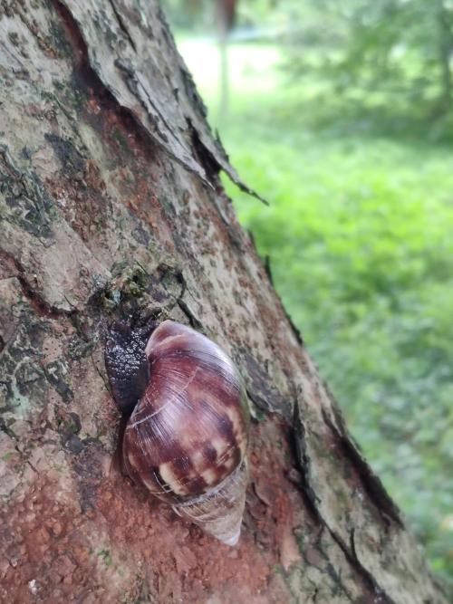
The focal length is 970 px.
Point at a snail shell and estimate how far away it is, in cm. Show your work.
Position in the image: (184, 424)
Endpoints: (153, 331), (227, 543)
Apparent size = √((227 - 153)² + (543 - 331)²) = 225 px
Actual size ≈ 7.2 cm
Depth = focal length × actual size / apparent size = 970 × 7.2 / 225 = 31.0 cm
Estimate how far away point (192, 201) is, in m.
0.350
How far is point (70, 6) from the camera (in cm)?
31.6
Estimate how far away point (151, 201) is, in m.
0.331
